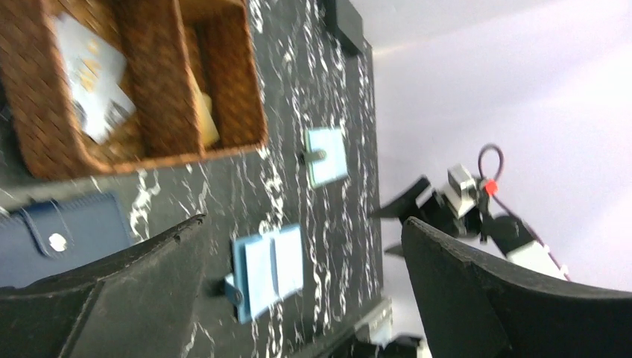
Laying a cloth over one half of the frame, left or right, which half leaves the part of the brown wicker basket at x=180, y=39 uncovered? right
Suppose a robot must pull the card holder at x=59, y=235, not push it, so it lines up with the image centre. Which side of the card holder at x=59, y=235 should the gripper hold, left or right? right
